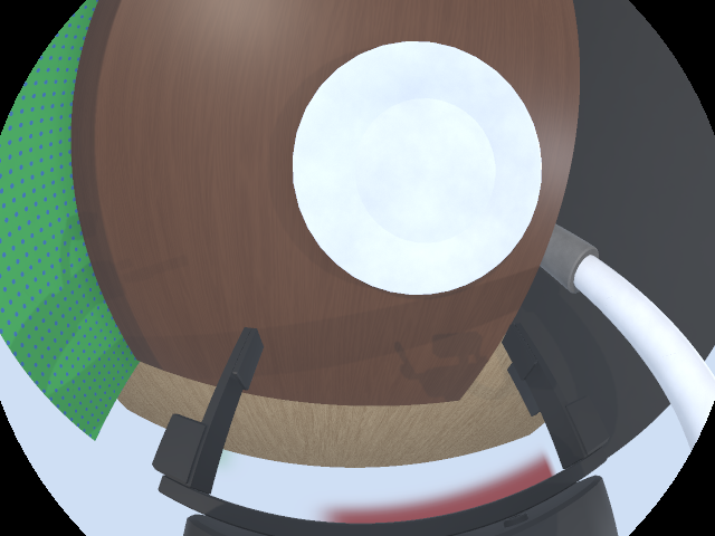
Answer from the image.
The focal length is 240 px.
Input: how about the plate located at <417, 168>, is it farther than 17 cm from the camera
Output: Yes
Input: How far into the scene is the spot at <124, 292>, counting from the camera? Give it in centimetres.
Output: Around 27.7 cm
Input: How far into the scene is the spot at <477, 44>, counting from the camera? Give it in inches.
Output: Around 5.8 in
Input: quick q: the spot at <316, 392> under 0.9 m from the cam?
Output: Yes
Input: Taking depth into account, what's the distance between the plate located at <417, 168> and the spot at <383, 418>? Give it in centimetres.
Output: Around 245.0 cm
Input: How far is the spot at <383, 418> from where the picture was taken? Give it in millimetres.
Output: Around 2049 mm
